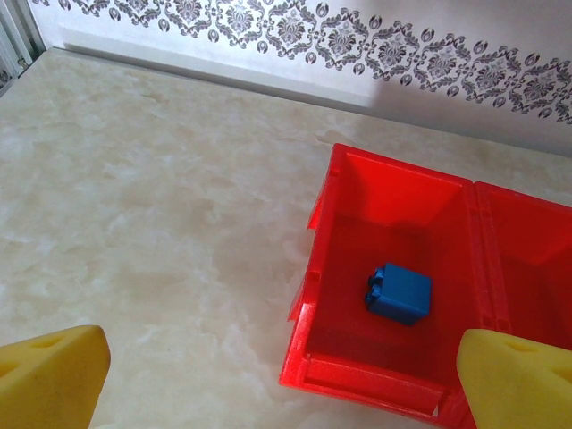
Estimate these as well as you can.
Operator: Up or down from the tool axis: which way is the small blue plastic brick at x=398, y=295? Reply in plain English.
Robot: To aim directly at the small blue plastic brick at x=398, y=295, the end effector must shift, in its own frame, down.
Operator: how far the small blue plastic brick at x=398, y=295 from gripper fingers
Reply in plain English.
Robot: The small blue plastic brick at x=398, y=295 sits 19.9 centimeters from the gripper's fingertips.
